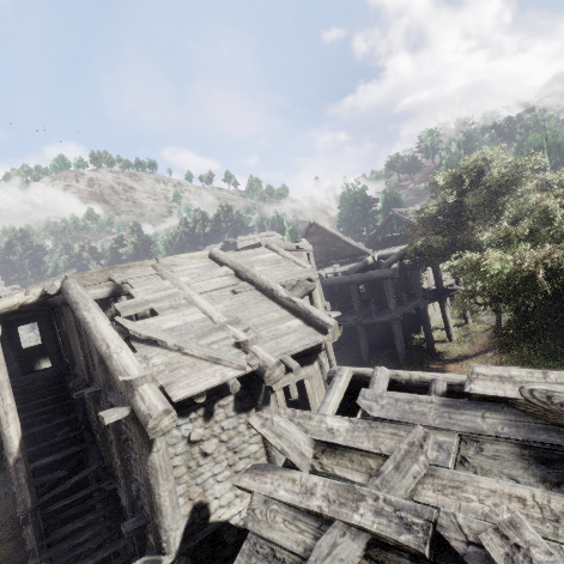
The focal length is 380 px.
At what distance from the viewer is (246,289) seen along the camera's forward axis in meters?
11.6

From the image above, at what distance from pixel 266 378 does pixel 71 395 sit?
9.66 m

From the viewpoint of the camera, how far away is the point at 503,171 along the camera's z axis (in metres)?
15.8

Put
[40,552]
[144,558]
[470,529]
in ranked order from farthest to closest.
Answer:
1. [40,552]
2. [144,558]
3. [470,529]

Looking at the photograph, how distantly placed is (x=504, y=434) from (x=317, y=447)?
6.82 feet

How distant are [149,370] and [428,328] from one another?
1684 cm

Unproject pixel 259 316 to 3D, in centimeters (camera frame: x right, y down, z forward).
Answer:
(-60, 97, 1030)

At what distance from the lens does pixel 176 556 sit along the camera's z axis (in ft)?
23.3

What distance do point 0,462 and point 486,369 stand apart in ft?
101

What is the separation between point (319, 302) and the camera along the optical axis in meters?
13.7

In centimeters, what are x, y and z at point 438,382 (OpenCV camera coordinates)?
(186, 120, 442)

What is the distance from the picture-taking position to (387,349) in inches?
816

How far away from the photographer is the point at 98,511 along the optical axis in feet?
36.2

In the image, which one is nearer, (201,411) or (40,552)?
(201,411)

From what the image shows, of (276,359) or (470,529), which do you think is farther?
(276,359)

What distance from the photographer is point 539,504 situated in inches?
117

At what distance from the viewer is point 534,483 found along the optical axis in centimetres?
311

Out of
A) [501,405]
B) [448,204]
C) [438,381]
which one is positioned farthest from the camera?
[448,204]

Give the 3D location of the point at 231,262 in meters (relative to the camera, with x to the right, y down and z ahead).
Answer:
(-1.64, -0.59, 12.79)

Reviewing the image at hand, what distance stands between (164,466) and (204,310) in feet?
13.3

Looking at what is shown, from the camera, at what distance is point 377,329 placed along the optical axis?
23264 mm

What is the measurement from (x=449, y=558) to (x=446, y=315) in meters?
20.9
